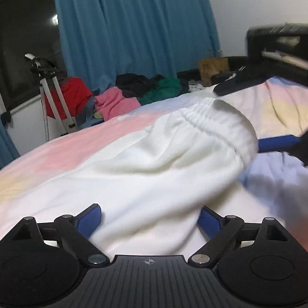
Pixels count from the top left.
[request] Is it the case that the spot at pixel [182, 79] is closer to the camera than the spot at pixel [100, 63]?
[reply] nope
[request] Tell me the distance from the camera to the spot at pixel [32, 144]. Say it as you would aloud.
[reply] one hundred forty-six centimetres
[request] depth from camera for the spot at pixel [49, 108]
Say it as you would aloud.
[reply] one hundred twelve centimetres
